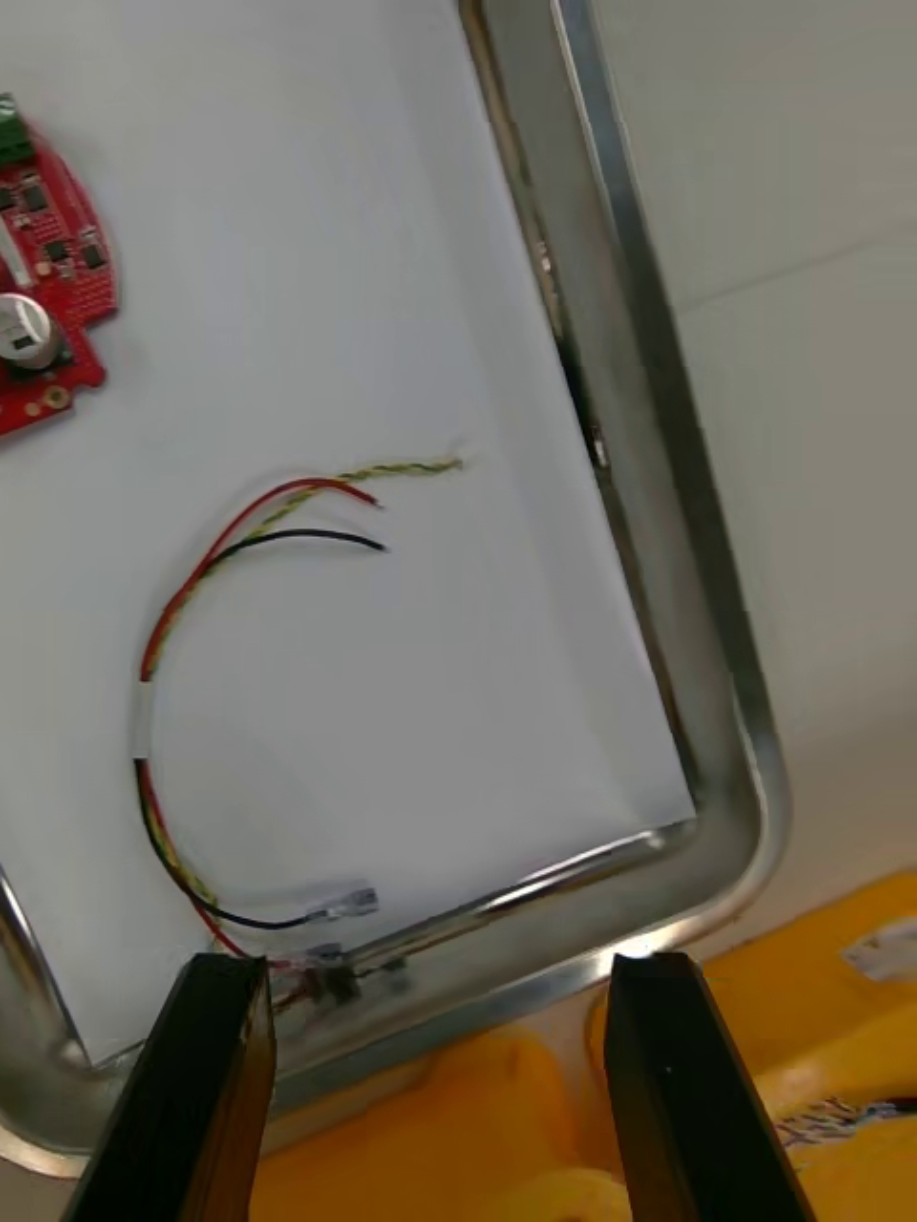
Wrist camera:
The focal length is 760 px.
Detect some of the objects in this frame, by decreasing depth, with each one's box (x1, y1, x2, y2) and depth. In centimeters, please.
- yellow plastic object: [250, 1033, 579, 1222]; 23.4 cm
- wire harness: [132, 456, 462, 957]; 22.2 cm
- yellow plastic object: [588, 871, 917, 1222]; 22.2 cm
- white paper sheet: [0, 0, 692, 1058]; 21.1 cm
- yellow plastic object: [474, 1169, 630, 1222]; 20.0 cm
- metal tray: [0, 0, 789, 1176]; 19.8 cm
- red circuit board: [0, 128, 117, 435]; 19.8 cm

